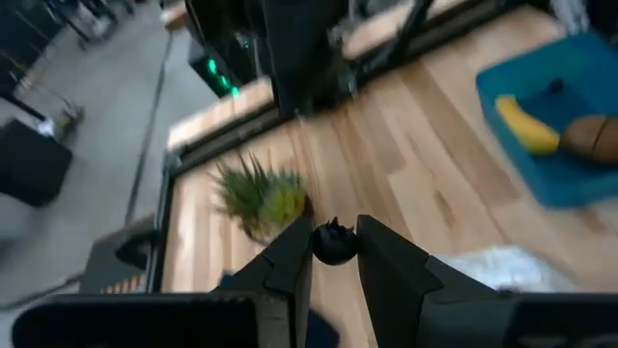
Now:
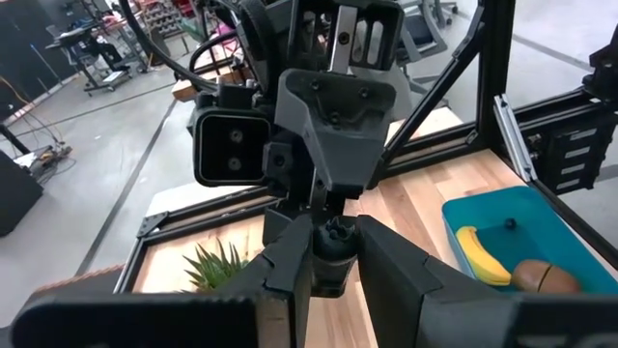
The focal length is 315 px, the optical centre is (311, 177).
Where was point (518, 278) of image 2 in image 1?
[569, 140]
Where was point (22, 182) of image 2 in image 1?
[50, 149]
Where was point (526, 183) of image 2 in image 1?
[574, 34]
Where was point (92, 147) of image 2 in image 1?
[103, 103]
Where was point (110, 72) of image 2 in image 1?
[96, 20]
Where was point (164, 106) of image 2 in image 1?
[161, 46]
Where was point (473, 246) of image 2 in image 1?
[515, 112]
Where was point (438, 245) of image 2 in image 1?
[473, 123]
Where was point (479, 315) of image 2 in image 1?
on the gripper
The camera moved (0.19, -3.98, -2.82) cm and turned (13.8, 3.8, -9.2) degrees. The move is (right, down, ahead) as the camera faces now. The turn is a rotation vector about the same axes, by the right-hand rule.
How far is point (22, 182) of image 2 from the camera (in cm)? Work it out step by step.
Same point in image 1: (50, 149)
Lens distortion: small
Without the rotation = (50, 149) rotated by (-13.8, -3.8, 9.2) degrees = (17, 180)
Shift in x = 17 - 22 = -5 px, too small to triangulate
Estimated depth ~ 299.1 cm
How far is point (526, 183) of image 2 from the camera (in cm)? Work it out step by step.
Same point in image 1: (574, 34)
Lens distortion: small
Without the rotation = (574, 34) rotated by (-13.8, -3.8, 9.2) degrees = (538, 159)
Shift in y = 159 - 183 = -24 px
Pixels from centre = 159 - 177 = -18 px
Depth = (focal length * move down - pixels from centre * move ahead) / shift = (315 * (-3.98) - (-18) * (-2.82)) / (-24) = (-1253.7 - 50.76) / (-24) = -1304.46 / (-24) = 54.4 cm
